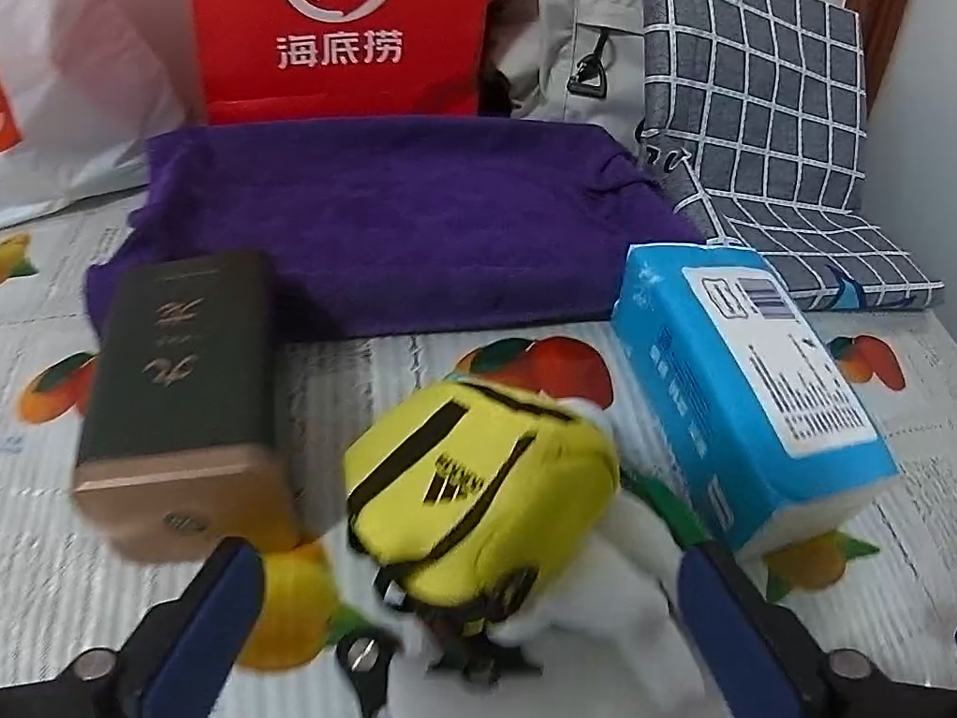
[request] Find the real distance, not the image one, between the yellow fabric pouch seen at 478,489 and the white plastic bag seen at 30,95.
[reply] ~38 cm
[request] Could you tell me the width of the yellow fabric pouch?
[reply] ~8 cm
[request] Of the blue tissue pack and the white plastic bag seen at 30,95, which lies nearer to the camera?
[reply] the blue tissue pack
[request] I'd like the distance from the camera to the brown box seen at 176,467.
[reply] ~17 cm
